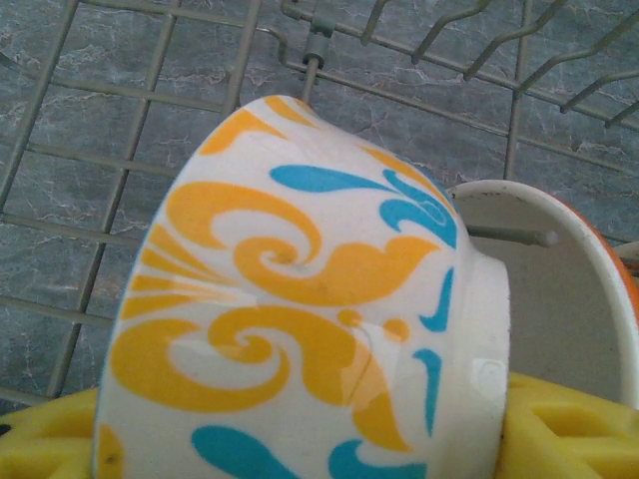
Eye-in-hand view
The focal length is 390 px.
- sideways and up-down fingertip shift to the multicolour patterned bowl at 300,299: 4 mm left / 39 mm up
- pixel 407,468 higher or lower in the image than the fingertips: lower
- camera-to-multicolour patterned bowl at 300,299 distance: 58 mm
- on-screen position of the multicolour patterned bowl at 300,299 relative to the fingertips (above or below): above
